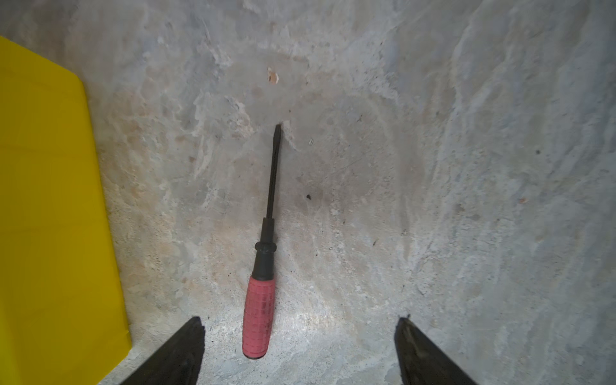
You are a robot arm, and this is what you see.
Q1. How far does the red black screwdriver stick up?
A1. 20 millimeters

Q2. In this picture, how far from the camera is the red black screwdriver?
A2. 156 millimeters

